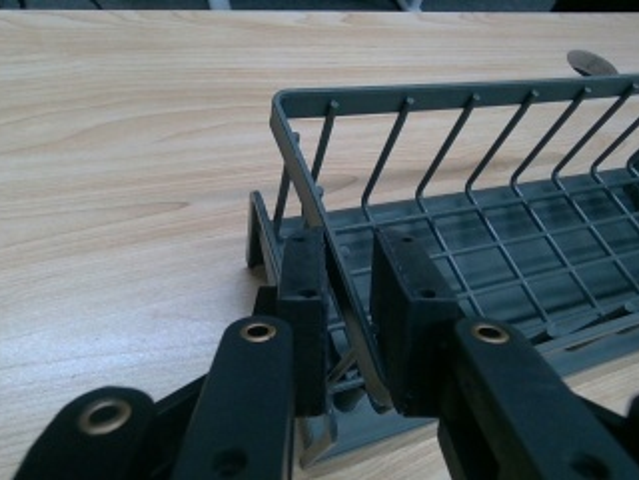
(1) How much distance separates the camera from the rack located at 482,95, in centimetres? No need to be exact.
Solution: Roughly 17 cm
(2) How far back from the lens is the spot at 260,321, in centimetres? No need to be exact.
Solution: Roughly 7 cm
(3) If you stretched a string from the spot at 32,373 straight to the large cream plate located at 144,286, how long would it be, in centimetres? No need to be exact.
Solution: This photo doesn't show any large cream plate.
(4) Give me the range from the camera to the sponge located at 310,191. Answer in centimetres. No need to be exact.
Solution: I can't answer that: there isn't a sponge in the photo.
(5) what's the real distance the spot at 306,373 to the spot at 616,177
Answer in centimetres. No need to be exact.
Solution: Roughly 25 cm
